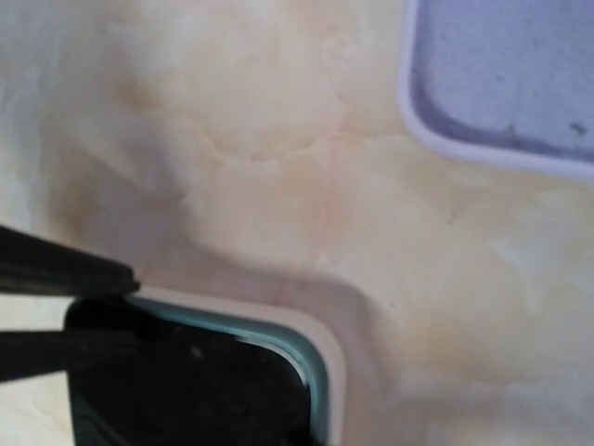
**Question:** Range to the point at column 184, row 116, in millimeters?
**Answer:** The camera is 119 mm from the point at column 184, row 116.

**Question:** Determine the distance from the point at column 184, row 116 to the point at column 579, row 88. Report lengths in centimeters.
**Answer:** ~9.3 cm

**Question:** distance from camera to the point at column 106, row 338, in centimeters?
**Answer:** Close to 10.0 cm.

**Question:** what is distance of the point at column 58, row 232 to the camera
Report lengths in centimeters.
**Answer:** Roughly 13.5 cm from the viewpoint.

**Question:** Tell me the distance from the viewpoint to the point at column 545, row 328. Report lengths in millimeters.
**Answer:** Its depth is about 92 mm.

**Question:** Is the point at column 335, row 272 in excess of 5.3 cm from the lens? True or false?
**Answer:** True

